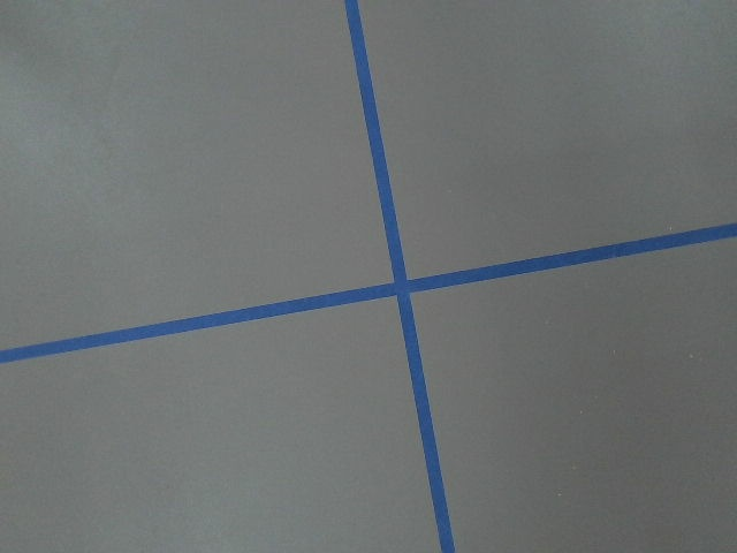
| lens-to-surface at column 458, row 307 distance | 40.5 centimetres |
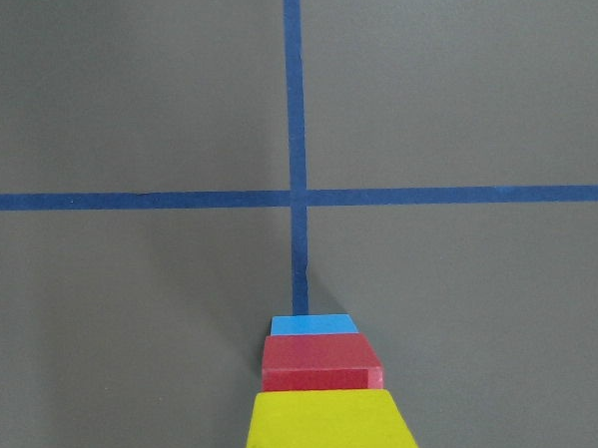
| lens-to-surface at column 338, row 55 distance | 27.8 centimetres |
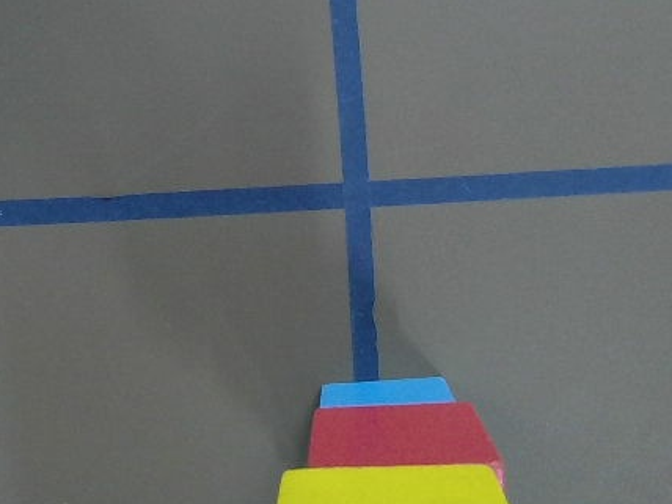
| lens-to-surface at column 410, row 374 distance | 28.6 centimetres |
